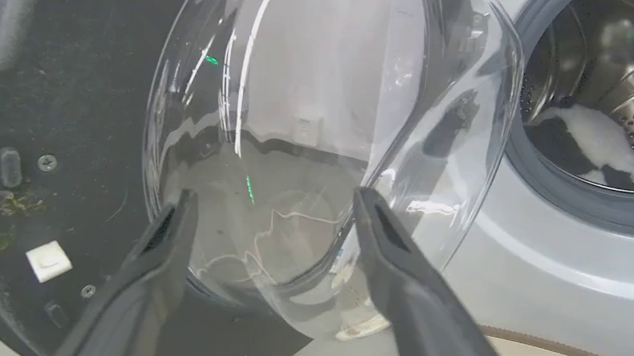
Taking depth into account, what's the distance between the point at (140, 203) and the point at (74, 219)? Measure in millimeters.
32 millimeters
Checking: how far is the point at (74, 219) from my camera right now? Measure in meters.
0.177 meters
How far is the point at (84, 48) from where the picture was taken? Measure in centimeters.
15.8 centimeters
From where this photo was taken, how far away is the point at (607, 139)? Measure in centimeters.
64.5 centimeters
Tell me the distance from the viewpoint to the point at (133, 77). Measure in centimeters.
17.6 centimeters
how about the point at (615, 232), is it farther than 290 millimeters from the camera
yes
